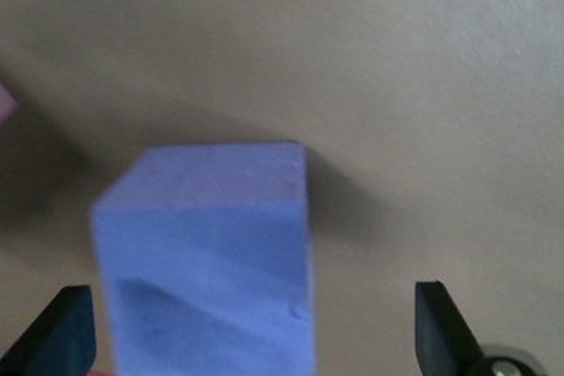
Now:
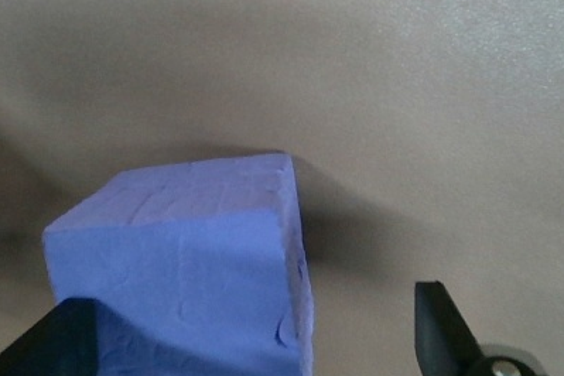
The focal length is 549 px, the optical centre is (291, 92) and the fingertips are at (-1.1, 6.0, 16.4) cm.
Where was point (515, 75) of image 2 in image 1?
[510, 90]
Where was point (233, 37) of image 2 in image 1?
[253, 26]
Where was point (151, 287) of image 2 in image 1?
[186, 264]
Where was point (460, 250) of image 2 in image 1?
[446, 241]
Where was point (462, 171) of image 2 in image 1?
[455, 171]
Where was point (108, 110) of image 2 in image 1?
[133, 86]
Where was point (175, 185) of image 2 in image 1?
[203, 170]
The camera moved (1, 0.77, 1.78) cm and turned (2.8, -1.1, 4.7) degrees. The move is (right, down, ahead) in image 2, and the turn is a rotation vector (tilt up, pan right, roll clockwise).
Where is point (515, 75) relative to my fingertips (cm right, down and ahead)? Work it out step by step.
Same point in image 1: (510, 90)
Lens distortion: small
Without the rotation = (510, 90) rotated by (-2.8, 1.1, -4.7) degrees = (523, 98)
Disparity in y = 98 − 75 = 23 px
Pixels from centre = 98 − 92 = 6 px
Depth = (focal length × move down − pixels from centre × move ahead) / disparity = (549 × 0.77 − 6 × 1.78) / 23 = (422.73 − 10.68) / 23 = 412.05 / 23 = 17.9 cm
Right of the camera = (x − centre x) × depth / focal length = (515 − 291) × 17.9 / 549 = 7.3 cm
Down from the camera = (y − centre y) × depth / focal length = (75 − 92) × 17.9 / 549 = -0.6 cm
Offset = (right, down, depth) − fingertips = (7.3, -0.6, 17.9) − (-1.1, 6.0, 16.4) = (8.4, -6.6, 1.5) cm
Between the fingers? no
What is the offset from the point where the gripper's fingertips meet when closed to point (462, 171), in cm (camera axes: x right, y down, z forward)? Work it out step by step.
Same point in image 1: (455, 171)
Lens distortion: small
Without the rotation = (455, 171) rotated by (-2.8, 1.1, -4.7) degrees = (475, 185)
Disparity in y = 185 − 171 = 14 px
Pixels from centre = 185 − 92 = 93 px
Depth = (focal length × move down − pixels from centre × move ahead) / disparity = (549 × 0.77 − 93 × 1.78) / 14 = (422.73 − 165.54) / 14 = 257.19 / 14 = 18.4 cm
Right of the camera = (x − centre x) × depth / focal length = (462 − 291) × 18.4 / 549 = 5.7 cm
Down from the camera = (y − centre y) × depth / focal length = (171 − 92) × 18.4 / 549 = 2.6 cm
Offset = (right, down, depth) − fingertips = (5.7, 2.6, 18.4) − (-1.1, 6.0, 16.4) = (6.8, -3.4, 2.0) cm
Between the fingers? no
